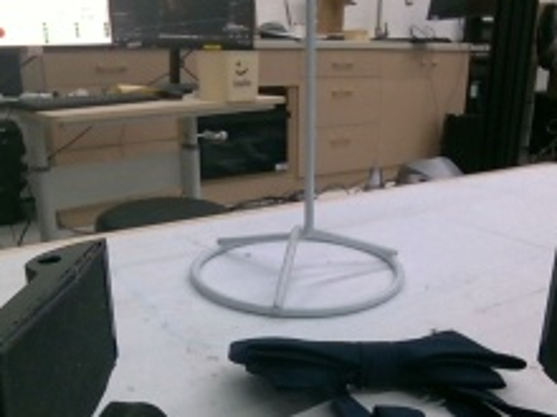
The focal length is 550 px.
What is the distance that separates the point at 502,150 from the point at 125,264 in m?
1.627

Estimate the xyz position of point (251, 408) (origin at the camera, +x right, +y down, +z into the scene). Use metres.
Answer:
(-0.011, 0.081, 0.218)

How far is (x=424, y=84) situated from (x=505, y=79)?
1.739 meters

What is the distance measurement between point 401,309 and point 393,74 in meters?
3.099

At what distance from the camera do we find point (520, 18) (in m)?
1.577

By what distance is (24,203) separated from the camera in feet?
8.636

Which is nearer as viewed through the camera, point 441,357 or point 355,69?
point 441,357

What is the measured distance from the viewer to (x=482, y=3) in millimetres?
3349

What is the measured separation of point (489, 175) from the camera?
2.139 ft

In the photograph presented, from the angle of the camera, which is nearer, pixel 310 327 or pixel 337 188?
pixel 310 327

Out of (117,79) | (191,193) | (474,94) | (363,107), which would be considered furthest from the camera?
(474,94)

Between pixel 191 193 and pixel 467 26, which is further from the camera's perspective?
pixel 467 26

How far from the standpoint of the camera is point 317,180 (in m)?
3.148

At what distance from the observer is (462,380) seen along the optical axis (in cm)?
21.7

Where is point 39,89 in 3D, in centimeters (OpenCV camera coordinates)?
(-103.6, -51.2, 239.9)

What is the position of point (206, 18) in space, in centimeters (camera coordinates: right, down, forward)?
(-25.5, -66.5, 197.7)

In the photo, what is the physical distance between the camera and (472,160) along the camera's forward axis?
3145 millimetres

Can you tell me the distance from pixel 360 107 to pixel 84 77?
1.512 metres

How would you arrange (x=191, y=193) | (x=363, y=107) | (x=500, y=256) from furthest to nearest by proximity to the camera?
(x=363, y=107)
(x=191, y=193)
(x=500, y=256)

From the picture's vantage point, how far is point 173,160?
206.6cm

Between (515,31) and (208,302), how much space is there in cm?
156.8

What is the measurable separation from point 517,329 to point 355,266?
0.116 metres

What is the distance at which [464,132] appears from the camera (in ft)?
10.437
